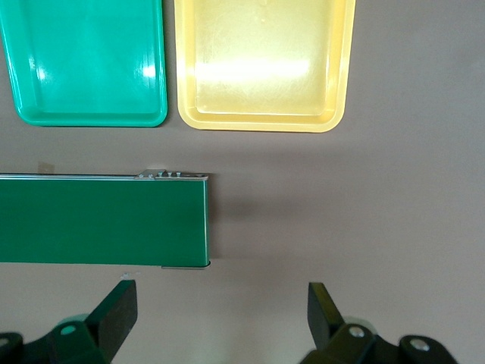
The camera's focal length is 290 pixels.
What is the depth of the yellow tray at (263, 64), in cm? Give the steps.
Actual size ≈ 26.4 cm
Edge pixels: (177, 65), (348, 65)
Size in pixels = 348 − 177 = 171 px
Distance from the camera = focal length × actual size / size in pixels = 290 × 26.4 / 171 = 44.8 cm
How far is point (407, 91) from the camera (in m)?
0.479
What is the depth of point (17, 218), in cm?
48.0
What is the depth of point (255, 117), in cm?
49.0
